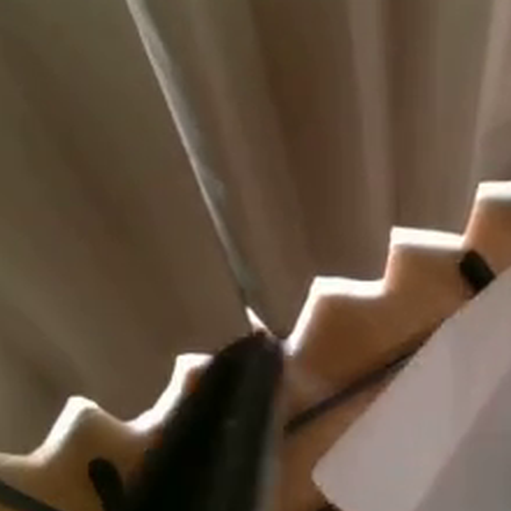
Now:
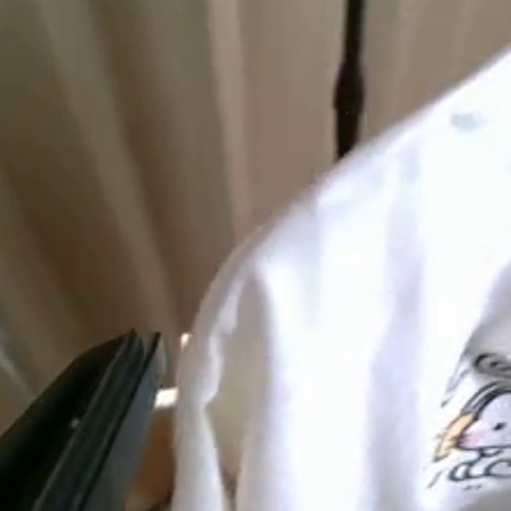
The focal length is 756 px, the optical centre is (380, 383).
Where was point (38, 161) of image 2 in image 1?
[289, 6]
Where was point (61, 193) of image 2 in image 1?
[305, 48]
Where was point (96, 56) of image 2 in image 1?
out of view
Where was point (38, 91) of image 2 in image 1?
out of view
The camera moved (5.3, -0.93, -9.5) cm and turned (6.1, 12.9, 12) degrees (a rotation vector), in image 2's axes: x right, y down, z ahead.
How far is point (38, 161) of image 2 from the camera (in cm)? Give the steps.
Match in image 1: (289, 6)
Lens distortion: small
Without the rotation = (289, 6) rotated by (-6.1, -12.9, -12) degrees = (46, 126)
Disparity in y = 126 - 161 = -35 px
Pixels from centre = 126 - 383 = -257 px
Depth = (focal length * move down - pixels from centre * move ahead) / disparity = (756 * (-0.93) - (-257) * (-9.5)) / (-35) = (-703.08 - 2441.5) / (-35) = -3144.58 / (-35) = 89.8 cm
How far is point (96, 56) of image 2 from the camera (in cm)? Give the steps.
Match in image 1: out of view, so can't triangulate
Depth by eye: about 86.3 cm
